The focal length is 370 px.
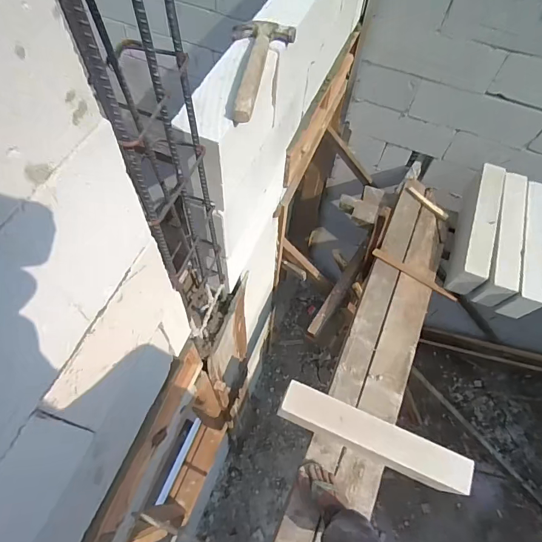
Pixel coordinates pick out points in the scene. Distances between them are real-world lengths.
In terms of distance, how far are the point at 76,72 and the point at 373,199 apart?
1.84 metres

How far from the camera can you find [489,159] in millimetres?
2116

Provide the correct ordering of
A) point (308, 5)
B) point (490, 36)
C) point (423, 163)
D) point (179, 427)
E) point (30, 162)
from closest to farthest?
point (30, 162) → point (308, 5) → point (179, 427) → point (490, 36) → point (423, 163)

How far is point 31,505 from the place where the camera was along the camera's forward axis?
48.6 centimetres

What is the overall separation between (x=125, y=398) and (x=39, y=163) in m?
0.47

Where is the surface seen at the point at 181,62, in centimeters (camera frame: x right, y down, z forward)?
(-12.6, -29.3, 52.6)

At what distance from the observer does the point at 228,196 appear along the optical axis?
0.81 meters

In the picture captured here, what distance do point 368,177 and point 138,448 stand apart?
2.15 m

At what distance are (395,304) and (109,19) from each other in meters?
2.32

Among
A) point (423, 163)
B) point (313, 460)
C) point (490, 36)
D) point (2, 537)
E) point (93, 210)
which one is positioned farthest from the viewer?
point (423, 163)

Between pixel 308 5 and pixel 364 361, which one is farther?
pixel 364 361

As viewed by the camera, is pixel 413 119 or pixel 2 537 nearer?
pixel 2 537

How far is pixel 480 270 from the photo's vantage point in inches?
63.33

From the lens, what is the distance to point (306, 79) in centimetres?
116.2

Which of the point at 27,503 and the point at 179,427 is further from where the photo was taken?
the point at 179,427

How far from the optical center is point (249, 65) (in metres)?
0.74

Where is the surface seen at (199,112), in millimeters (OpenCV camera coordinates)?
(-131, -293, 691)

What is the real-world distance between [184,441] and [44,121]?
6.896 ft

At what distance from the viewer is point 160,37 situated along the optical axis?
2182mm

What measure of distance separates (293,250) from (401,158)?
1030 mm

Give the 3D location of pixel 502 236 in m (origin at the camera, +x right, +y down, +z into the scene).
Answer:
(1.040, -0.157, 1.684)

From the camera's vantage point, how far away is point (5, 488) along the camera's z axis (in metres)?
0.42

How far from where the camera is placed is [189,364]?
37.79 inches
